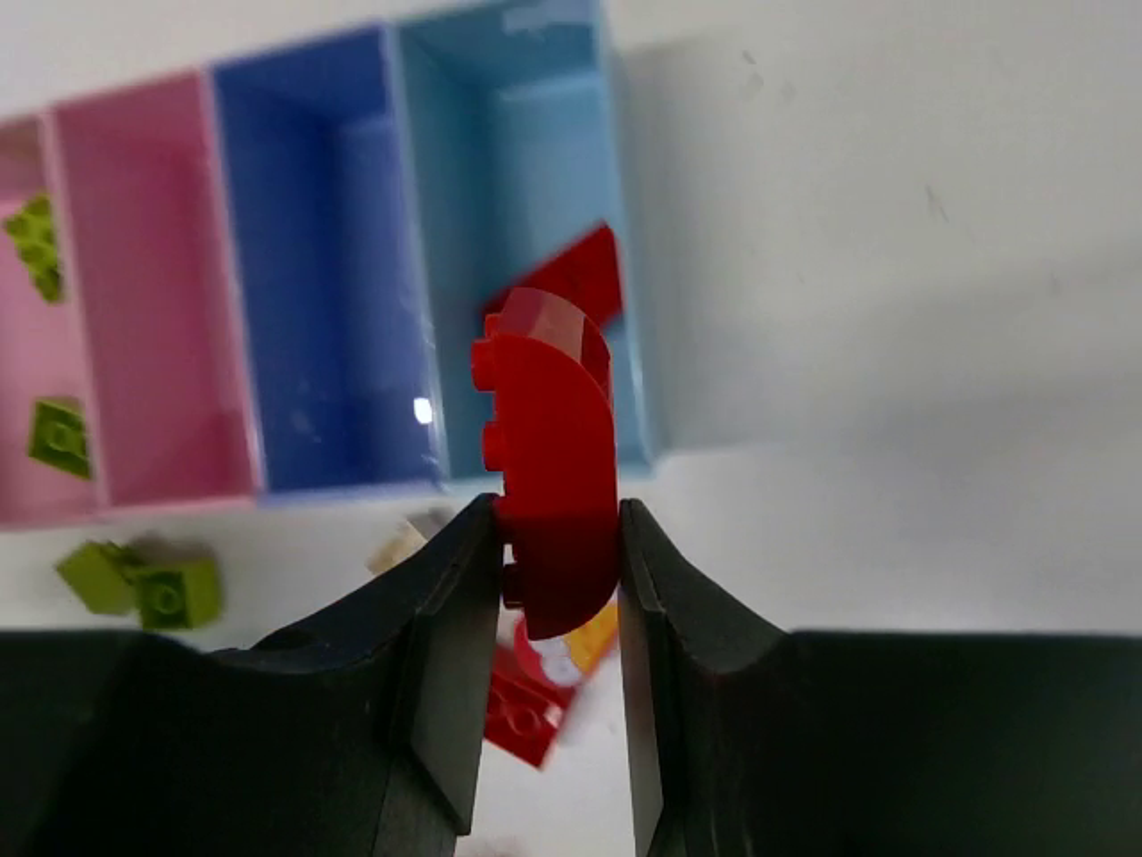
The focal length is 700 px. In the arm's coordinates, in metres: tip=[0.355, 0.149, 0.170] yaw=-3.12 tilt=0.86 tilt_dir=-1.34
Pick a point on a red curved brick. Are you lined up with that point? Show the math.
Red curved brick: at (554, 429)
Spot straight below the gripper: (559, 513)
Error right in the image ≈ 0.006 m
Error up in the image ≈ 0.019 m
Image right, in the arm's axes = (cos(yaw), sin(yaw)) = (cos(-3.12), sin(-3.12)) = (-1.000, -0.022)
Image up, in the arm's axes = (-sin(yaw), cos(yaw)) = (0.022, -1.000)
Move = error right × image right + error up × image up = 0.006 × (-1.000, -0.022) + 0.019 × (0.022, -1.000) = (-0.006, -0.019) m
Target = tip + move = (0.355, 0.149) + (-0.006, -0.019) = (0.349, 0.130) m
Distance to move = √((-0.006)² + (-0.019)²) = 0.01992 m
Lined up (within 0.02 m)? 0.01992 < 0.02, so yes
